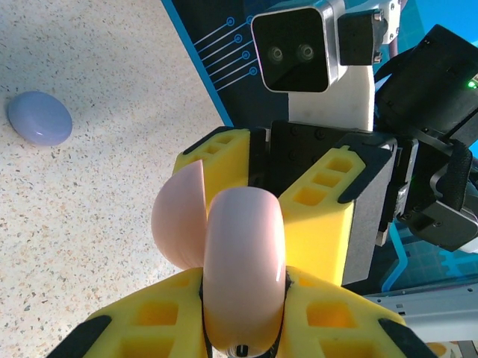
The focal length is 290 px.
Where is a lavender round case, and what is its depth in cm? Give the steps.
Position in the image: (39, 118)
Endpoints: (21, 136), (57, 100)
Apparent size = sqrt((57 - 21)^2 + (136 - 100)^2) = 51 px
Real size: about 4.5 cm
Depth = focal length * real size / apparent size = 290 * 4.5 / 51 = 25.6 cm
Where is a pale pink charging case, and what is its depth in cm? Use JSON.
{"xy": [245, 261], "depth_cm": 6.5}
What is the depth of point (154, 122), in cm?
41.4
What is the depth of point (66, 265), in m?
0.243
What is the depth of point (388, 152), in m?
0.122
